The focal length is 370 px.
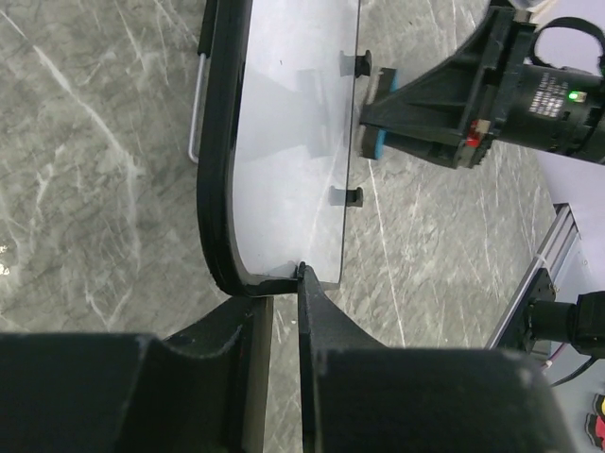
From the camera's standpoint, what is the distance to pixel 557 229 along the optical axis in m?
0.711

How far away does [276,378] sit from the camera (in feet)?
1.082

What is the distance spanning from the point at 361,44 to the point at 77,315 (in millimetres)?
391

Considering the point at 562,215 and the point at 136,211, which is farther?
the point at 562,215

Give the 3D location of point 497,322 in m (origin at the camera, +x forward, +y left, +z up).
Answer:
(0.560, -0.300, -0.143)

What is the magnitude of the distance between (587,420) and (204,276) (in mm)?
875

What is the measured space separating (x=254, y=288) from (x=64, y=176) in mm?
202

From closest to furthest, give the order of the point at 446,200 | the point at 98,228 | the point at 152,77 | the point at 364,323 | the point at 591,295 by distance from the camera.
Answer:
the point at 98,228 → the point at 152,77 → the point at 364,323 → the point at 446,200 → the point at 591,295

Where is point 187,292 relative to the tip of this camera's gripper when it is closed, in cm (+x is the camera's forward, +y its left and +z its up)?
(14.0, 8.3, -3.2)

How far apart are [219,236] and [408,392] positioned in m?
0.083

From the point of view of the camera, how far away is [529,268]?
0.636 m

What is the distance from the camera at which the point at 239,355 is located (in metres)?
0.070

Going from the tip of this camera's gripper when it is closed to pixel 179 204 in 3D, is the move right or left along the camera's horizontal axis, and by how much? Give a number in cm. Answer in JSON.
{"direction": "left", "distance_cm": 9.0}

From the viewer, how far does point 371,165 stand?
419 mm

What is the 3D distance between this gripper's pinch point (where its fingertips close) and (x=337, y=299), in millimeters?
237

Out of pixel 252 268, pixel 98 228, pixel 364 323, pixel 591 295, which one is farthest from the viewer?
pixel 591 295

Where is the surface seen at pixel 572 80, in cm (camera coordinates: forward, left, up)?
(25.3, -18.8, 10.3)

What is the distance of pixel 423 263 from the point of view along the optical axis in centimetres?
46.2

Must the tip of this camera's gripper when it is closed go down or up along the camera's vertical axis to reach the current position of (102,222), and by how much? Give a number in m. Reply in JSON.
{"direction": "up", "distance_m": 0.022}

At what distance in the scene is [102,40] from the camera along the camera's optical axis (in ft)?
0.868

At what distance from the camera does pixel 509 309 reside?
584 millimetres

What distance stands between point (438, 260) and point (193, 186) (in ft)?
1.087

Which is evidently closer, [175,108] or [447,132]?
[447,132]

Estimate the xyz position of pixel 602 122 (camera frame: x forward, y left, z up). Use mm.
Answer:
(248, -204, 72)

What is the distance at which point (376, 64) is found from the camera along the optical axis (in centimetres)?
43.6

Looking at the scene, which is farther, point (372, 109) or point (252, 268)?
point (372, 109)

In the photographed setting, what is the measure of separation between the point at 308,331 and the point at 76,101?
25.6 cm
